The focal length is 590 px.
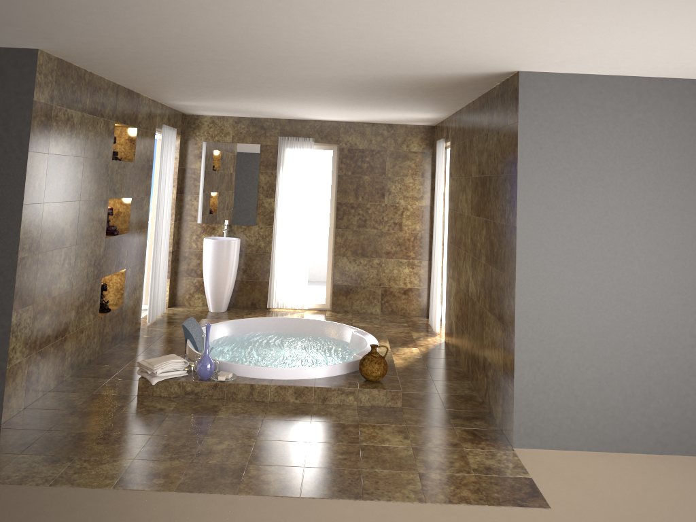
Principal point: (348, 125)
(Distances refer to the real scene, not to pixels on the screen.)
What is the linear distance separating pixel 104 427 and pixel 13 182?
1737 millimetres

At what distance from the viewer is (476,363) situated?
16.2 feet

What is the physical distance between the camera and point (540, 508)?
10.2ft

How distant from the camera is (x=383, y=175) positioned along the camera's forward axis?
7814 mm

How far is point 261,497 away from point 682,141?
3448 millimetres

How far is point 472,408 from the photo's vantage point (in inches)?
177

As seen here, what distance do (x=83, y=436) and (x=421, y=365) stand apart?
2.99m

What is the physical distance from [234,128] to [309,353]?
3.37 metres

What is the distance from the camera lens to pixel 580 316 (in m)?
3.92

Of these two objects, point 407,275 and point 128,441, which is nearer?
point 128,441

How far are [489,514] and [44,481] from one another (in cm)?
236

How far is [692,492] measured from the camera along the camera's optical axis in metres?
3.36

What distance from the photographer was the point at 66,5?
2976 millimetres

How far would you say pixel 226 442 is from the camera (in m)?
3.73

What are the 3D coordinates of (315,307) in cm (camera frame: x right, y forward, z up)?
(-43, 774, -239)

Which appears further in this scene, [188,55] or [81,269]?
[81,269]

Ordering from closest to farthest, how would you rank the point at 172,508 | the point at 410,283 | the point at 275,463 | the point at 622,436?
the point at 172,508, the point at 275,463, the point at 622,436, the point at 410,283

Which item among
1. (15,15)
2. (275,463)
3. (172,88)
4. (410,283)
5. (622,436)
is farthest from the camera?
(410,283)

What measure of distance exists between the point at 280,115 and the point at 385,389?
3927 millimetres

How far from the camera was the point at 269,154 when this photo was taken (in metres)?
7.84

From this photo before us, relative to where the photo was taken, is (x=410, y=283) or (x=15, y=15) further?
(x=410, y=283)

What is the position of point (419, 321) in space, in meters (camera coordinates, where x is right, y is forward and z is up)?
(0.89, 7.32, -2.44)

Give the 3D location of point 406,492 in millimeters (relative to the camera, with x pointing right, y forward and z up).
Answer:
(318, 3213, -2005)
